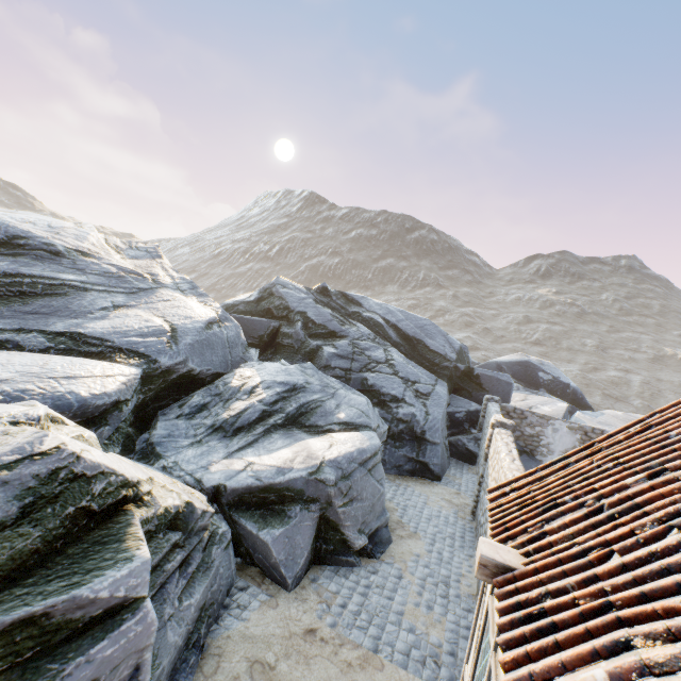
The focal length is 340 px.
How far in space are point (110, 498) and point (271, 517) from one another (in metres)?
3.63

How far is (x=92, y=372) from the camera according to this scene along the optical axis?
22.6 feet

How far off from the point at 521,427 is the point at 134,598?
16.5 metres

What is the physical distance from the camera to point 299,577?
22.0 ft

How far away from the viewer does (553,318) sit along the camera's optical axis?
70.7m

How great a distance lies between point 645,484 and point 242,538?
21.9 feet

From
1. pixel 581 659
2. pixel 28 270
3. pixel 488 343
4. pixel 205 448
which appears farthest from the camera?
pixel 488 343

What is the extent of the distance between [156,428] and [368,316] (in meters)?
12.7

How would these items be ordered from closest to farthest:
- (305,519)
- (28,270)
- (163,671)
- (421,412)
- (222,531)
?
(163,671), (222,531), (305,519), (28,270), (421,412)

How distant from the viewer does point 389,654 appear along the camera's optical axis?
5.62 metres

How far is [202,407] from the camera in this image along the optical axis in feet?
31.6

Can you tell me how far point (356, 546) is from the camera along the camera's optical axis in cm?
753

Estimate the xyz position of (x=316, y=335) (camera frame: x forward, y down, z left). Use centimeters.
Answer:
(1680, -24, 118)

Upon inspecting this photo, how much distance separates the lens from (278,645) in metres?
5.42

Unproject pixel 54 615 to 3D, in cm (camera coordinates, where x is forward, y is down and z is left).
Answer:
(270, 218, 226)

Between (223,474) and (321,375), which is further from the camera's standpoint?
(321,375)

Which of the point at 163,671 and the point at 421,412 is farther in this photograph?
the point at 421,412

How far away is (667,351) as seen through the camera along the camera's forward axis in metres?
59.2

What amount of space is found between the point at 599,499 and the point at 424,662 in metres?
4.30

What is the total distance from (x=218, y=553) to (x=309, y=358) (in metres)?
10.5

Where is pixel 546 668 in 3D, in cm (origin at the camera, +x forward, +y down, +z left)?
(225, 217, -136)

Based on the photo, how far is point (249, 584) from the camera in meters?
6.49

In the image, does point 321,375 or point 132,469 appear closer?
point 132,469
